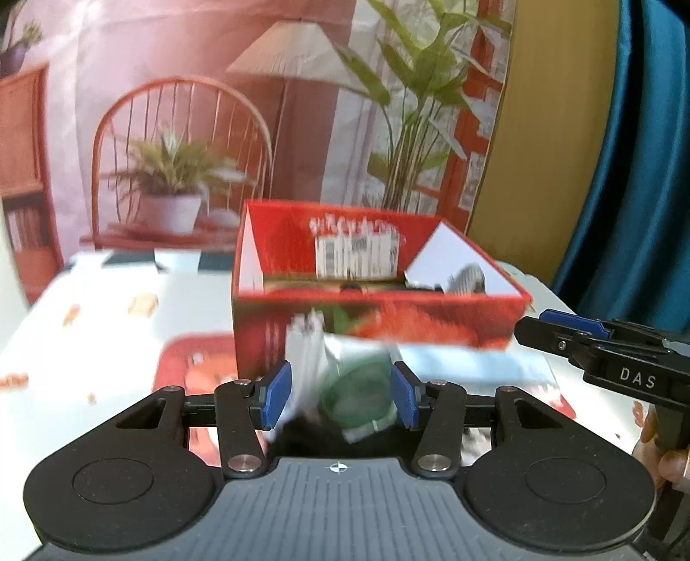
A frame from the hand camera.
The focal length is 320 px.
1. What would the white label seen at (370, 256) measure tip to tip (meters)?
0.125 meters.
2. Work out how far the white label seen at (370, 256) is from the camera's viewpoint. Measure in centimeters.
47.9 centimeters.
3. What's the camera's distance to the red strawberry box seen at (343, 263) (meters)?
0.477 meters.
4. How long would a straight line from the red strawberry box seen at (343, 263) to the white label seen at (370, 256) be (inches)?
1.6 inches.
